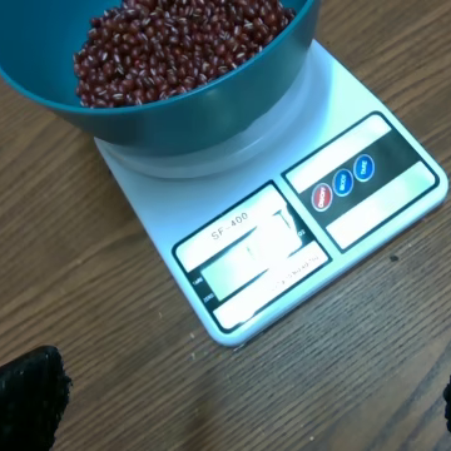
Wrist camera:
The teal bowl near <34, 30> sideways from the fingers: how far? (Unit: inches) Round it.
left 5

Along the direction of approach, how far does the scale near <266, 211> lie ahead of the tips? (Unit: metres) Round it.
0.13

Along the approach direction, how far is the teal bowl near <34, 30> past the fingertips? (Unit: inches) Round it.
7

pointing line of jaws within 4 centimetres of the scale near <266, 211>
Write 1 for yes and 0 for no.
1

